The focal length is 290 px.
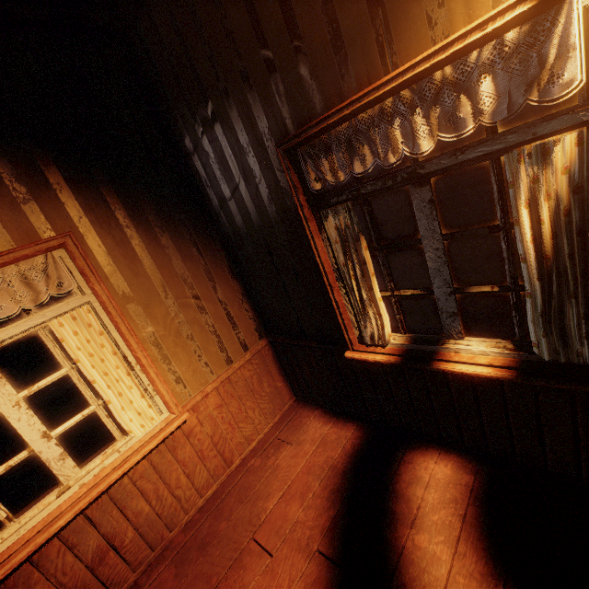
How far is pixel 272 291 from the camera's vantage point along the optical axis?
9.20 ft

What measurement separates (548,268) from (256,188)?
1884 mm

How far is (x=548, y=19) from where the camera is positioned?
101 centimetres

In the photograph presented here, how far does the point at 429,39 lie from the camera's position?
1.26 meters

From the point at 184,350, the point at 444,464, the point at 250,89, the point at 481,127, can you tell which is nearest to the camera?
the point at 250,89

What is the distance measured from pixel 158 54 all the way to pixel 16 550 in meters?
3.47

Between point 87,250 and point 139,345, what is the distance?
0.78 metres

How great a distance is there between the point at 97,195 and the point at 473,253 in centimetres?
845

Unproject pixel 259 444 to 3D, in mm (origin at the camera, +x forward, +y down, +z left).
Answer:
(3023, 1535, 364)

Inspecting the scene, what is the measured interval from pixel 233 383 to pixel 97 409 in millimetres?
1114

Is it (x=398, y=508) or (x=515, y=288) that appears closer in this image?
(x=515, y=288)

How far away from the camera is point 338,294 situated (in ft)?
7.21

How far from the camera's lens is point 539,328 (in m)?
1.46

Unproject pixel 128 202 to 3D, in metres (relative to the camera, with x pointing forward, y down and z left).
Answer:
(2.32, -0.72, 1.31)

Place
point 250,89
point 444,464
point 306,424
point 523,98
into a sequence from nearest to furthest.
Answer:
point 523,98 → point 250,89 → point 444,464 → point 306,424

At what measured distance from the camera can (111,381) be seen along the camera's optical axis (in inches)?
84.7

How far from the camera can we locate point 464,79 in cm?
120

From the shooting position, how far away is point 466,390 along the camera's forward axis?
1931mm

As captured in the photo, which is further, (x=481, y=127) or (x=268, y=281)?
(x=481, y=127)

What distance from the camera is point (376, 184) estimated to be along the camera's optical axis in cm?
164

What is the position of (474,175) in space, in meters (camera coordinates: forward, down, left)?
(11.11, -4.50, -6.79)

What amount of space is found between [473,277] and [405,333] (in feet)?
18.4
